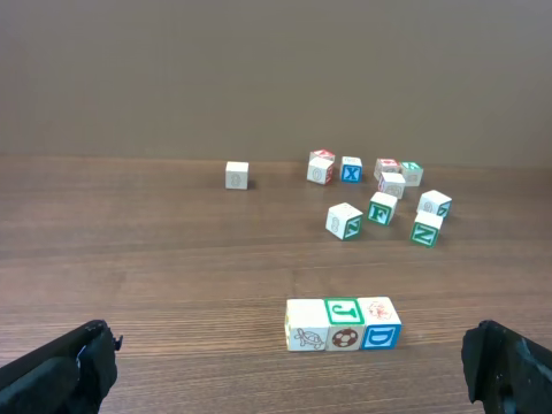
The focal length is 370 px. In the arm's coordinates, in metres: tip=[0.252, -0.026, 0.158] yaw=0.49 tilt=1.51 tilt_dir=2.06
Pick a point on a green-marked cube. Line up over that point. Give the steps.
Green-marked cube: at (427, 225)
Going straight down, the gripper lands: below the image
Offset right in the image ≈ 0.170 m
Offset up in the image ≈ 0.314 m
Image right, in the arm's axes = (cos(yaw), sin(yaw)) = (cos(0.49), sin(0.49)) = (0.882, 0.471)
Image up, in the arm's axes = (-sin(yaw), cos(yaw)) = (-0.471, 0.882)
Move = offset right × image right + offset up × image up = 0.170 × (0.882, 0.471) + 0.314 × (-0.471, 0.882) = (0.002, 0.357) m
Goal = tip + move = (0.252, -0.026) + (0.002, 0.357) = (0.254, 0.331) m
Length of the move = √(0.002² + 0.357²) = 0.357 m
Lined up before the move (within 0.02 m)? 0.357 ≥ 0.02, so no
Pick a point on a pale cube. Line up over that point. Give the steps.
Pale cube: at (307, 320)
Going straight down, the gripper lands: below the image
Offset right in the image ≈ 0.023 m
Offset up in the image ≈ 0.150 m
Image right, in the arm's axes = (cos(yaw), sin(yaw)) = (cos(0.49), sin(0.49)) = (0.882, 0.471)
Image up, in the arm's axes = (-sin(yaw), cos(yaw)) = (-0.471, 0.882)
Move = offset right × image right + offset up × image up = 0.023 × (0.882, 0.471) + 0.150 × (-0.471, 0.882) = (-0.050, 0.143) m
Goal = tip + move = (0.252, -0.026) + (-0.050, 0.143) = (0.202, 0.117) m
Length of the move = √((-0.050)² + 0.143²) = 0.151 m
Lined up before the move (within 0.02 m)? 0.151 ≥ 0.02, so no
